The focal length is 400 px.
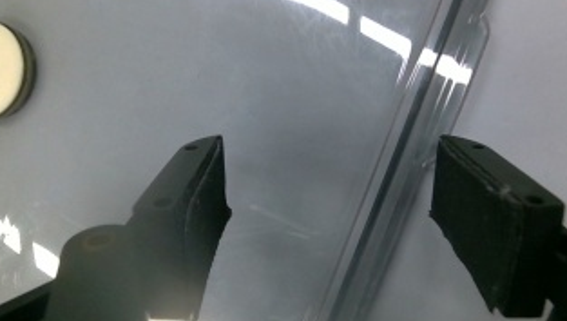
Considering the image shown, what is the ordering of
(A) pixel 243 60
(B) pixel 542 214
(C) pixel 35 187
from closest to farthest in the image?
1. (B) pixel 542 214
2. (A) pixel 243 60
3. (C) pixel 35 187

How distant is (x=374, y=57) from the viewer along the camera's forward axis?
4.42 inches

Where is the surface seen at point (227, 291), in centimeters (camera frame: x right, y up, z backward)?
(-1.8, -4.1, -12.8)

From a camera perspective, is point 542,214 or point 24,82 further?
point 24,82

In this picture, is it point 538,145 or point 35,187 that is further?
point 35,187

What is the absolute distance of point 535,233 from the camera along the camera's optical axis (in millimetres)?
64

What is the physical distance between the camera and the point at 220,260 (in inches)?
5.03

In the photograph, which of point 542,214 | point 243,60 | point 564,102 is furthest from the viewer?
point 243,60

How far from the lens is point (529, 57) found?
0.335ft

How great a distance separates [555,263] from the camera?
0.066 meters

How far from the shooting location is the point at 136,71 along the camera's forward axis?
0.132 m

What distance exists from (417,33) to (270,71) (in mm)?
44

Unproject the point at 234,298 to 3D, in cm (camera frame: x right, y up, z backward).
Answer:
(-1.5, -4.3, -12.7)

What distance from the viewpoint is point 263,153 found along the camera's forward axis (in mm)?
123

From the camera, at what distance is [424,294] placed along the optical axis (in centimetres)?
11.3

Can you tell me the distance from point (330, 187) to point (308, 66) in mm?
37

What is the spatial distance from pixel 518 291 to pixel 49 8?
0.162 m

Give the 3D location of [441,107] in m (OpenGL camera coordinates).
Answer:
(0.044, 0.015, -0.108)

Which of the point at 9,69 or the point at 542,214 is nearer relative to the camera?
the point at 542,214

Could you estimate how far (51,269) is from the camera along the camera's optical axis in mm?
143

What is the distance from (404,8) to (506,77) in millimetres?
34

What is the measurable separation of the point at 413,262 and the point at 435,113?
0.043 m

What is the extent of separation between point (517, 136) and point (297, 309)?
80 mm
